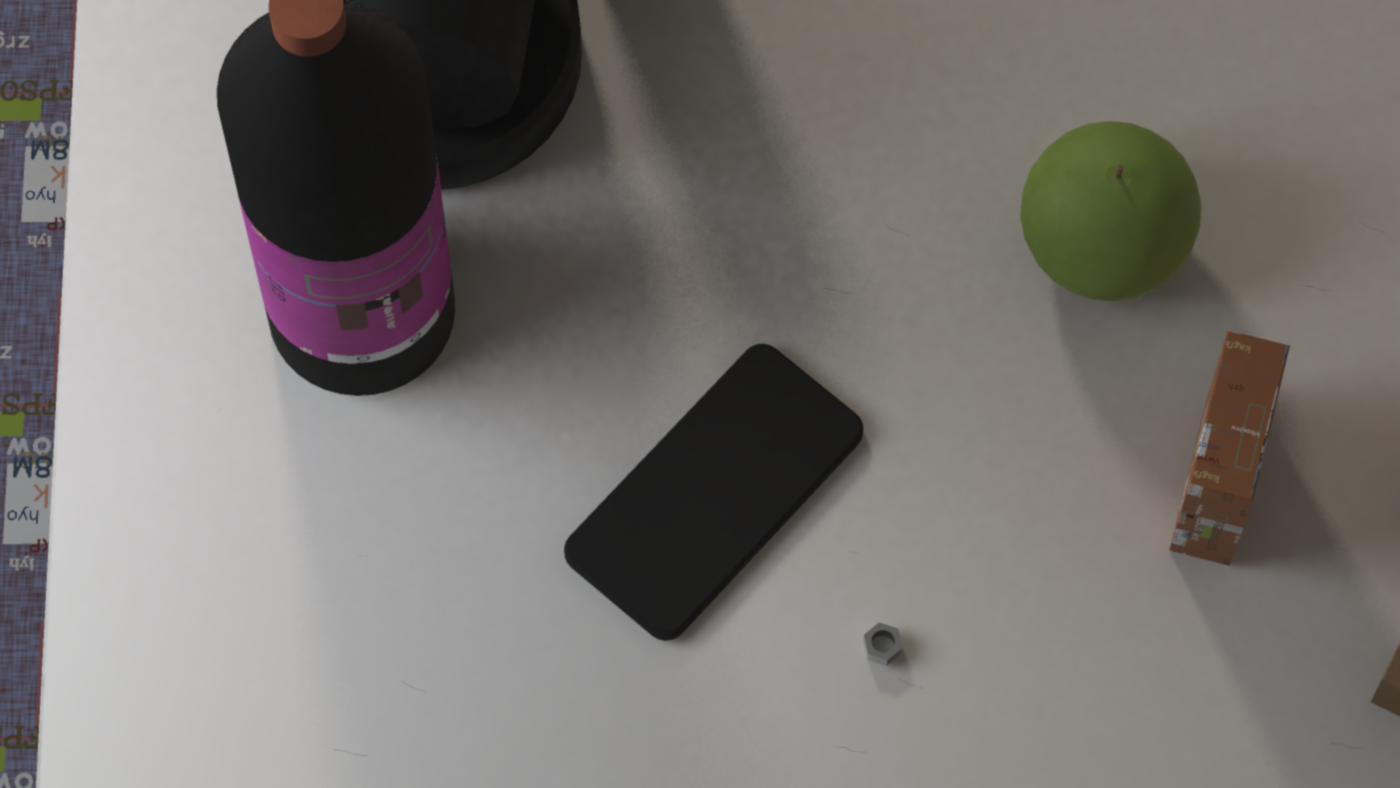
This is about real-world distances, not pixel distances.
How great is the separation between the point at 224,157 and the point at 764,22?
0.267 m

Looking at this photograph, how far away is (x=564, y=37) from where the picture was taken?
1.998m

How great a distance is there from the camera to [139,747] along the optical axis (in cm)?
190.4

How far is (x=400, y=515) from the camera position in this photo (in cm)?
194.6

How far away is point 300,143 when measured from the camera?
173.8cm

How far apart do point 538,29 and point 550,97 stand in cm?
3.6

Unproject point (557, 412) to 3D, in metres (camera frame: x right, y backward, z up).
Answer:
(-0.066, -1.965, -0.009)

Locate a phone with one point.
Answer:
(713, 491)

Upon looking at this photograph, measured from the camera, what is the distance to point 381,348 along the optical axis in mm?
1920

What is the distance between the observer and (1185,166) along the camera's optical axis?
194.7 centimetres

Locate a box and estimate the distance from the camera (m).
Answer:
[1229,447], 1.867 m

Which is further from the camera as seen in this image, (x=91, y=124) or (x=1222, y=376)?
(x=91, y=124)

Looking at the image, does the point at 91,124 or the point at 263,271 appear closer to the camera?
the point at 263,271

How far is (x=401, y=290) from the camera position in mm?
1875

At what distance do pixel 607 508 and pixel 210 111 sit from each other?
0.921 feet

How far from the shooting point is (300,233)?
5.906ft

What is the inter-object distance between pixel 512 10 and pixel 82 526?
12.19 inches

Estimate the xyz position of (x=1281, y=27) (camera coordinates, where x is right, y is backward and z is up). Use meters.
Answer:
(0.280, -2.040, 0.177)
